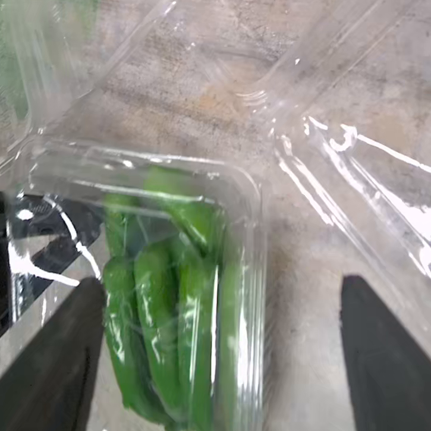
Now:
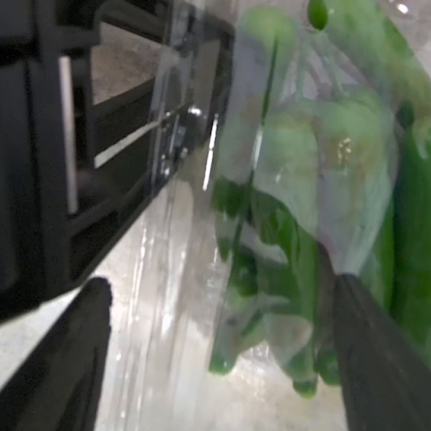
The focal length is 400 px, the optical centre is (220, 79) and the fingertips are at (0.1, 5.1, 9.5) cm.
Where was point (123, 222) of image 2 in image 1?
[4, 327]
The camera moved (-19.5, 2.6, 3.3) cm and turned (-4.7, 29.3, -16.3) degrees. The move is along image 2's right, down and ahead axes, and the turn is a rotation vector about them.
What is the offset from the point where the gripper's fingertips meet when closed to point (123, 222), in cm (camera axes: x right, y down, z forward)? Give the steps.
Same point in image 1: (4, 327)
Lens distortion: small
Without the rotation = (4, 327) rotated by (4.7, -29.3, 16.3) degrees = (-504, 284)
Shift in x = -504 - 123 = -627 px
Pixels from centre = -504 - 220 = -724 px
Depth = (focal length * move right - pixels from centre * move ahead) / shift = (400 * (-19.5) - (-724) * 3.3) / (-627) = (-7800 - (-2389.2)) / (-627) = -5410.8 / (-627) = 8.6 cm
Right of the camera: about -2.1 cm
Down from the camera: about 2.9 cm
From the fingertips = (right, down, depth) - fingertips = (-2.1, 2.9, 8.6) - (0.1, 5.1, 9.5) = (-2.2, -2.2, -0.9) cm
Would the fingertips close on that exact spot? no
